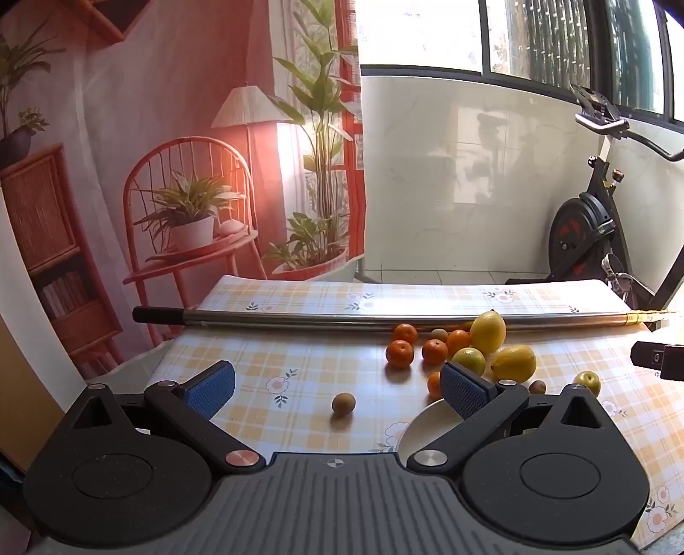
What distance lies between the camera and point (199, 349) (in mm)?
474

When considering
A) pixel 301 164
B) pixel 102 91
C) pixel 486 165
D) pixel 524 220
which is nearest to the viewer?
pixel 102 91

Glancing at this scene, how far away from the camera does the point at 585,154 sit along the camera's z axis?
3.781 feet

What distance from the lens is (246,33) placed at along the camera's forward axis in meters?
0.693

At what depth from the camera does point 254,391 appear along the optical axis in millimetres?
402

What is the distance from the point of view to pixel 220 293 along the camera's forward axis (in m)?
0.630

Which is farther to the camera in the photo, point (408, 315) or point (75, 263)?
point (75, 263)

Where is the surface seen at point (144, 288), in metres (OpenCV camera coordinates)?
(-0.570, 0.000, 0.828)

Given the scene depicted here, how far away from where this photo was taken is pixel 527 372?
355 mm

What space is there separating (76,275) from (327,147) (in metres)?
0.917

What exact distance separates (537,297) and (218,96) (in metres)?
0.952

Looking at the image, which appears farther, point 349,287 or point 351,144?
point 351,144

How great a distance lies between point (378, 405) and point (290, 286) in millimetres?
336

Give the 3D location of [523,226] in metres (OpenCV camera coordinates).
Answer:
(0.979, -0.325, 1.445)

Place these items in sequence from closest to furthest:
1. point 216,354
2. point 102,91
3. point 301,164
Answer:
point 216,354 < point 102,91 < point 301,164

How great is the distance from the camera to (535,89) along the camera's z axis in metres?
1.100

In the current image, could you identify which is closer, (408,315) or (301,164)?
(408,315)

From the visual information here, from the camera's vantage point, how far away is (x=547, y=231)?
1.425 metres

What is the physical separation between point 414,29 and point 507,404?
1668 mm

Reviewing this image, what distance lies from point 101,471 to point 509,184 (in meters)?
1.678

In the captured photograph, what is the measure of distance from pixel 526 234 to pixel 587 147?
2.002 ft

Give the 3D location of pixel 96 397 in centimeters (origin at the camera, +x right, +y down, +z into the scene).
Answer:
(-7.5, 3.4, 7.4)

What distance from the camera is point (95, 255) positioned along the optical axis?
0.686 metres
